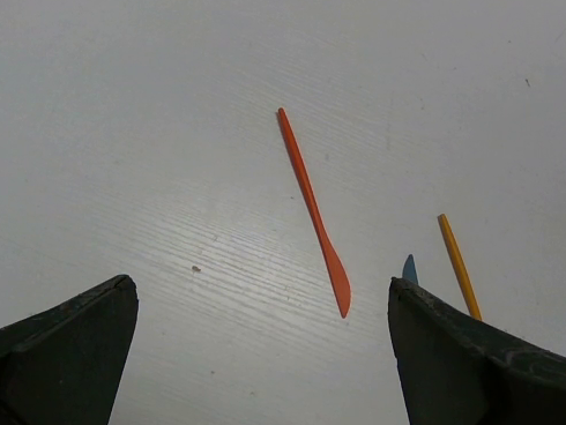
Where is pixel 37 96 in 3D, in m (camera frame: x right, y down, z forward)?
(-0.195, -0.092, 0.360)

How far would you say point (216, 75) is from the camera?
1.327ft

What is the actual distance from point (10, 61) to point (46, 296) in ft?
0.630

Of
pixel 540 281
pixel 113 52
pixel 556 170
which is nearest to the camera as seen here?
pixel 113 52

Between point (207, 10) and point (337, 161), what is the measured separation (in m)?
0.182

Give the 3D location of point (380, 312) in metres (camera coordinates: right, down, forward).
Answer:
(0.082, 0.084, 0.378)

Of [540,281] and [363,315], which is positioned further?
[540,281]

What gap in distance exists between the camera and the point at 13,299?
0.313m

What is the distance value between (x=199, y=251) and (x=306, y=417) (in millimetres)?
153

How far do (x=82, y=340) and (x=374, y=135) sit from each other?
14.24 inches

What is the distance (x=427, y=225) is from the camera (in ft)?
1.358

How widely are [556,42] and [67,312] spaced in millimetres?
596

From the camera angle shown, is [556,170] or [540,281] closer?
[540,281]

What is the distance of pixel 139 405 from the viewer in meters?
0.313

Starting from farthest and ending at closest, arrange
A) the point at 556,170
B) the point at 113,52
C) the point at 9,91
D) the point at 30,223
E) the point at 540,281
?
the point at 556,170 → the point at 540,281 → the point at 113,52 → the point at 9,91 → the point at 30,223

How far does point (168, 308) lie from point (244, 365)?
72mm

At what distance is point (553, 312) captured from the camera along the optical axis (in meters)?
0.421

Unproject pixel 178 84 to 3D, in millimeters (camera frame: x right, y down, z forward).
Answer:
(-90, -109, 393)

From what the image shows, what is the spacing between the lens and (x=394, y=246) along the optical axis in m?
0.399

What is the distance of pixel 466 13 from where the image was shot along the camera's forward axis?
50.3 cm

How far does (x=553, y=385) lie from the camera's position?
60mm

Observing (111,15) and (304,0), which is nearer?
(111,15)

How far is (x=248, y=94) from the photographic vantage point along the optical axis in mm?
407
